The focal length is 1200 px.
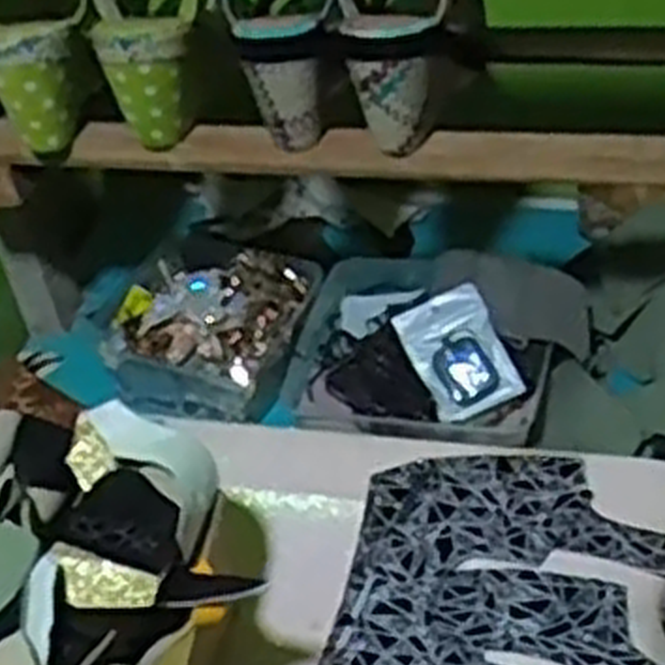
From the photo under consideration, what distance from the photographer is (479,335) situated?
2.965ft

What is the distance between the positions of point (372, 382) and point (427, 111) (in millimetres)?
226

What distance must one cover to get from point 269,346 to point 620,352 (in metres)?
0.28

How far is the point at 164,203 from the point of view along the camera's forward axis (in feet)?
3.90

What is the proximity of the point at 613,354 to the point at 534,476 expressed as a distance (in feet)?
0.94

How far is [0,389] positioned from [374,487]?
23.0cm

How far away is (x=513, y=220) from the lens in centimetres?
113.3

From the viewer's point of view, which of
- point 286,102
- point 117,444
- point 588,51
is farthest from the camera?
point 588,51

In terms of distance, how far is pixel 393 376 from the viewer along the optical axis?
0.91m

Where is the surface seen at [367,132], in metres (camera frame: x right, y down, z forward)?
(0.023, -0.131, 0.800)

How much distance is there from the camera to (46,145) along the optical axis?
0.84 metres

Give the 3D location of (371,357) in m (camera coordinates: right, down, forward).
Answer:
(0.030, 0.020, 0.916)

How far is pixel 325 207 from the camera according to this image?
1.16 m

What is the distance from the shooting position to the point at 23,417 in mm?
625

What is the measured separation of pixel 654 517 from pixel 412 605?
0.501 ft

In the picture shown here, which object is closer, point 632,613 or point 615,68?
point 632,613

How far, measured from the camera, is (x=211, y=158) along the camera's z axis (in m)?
0.83

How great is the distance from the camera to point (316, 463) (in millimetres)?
753

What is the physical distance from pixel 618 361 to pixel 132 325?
0.40 metres

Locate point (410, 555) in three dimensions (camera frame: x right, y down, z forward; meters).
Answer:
(0.046, 0.131, 0.698)

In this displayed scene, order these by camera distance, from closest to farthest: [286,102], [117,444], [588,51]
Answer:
[117,444] → [286,102] → [588,51]

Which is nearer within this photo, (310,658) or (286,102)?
(310,658)

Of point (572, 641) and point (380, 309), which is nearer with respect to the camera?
point (572, 641)
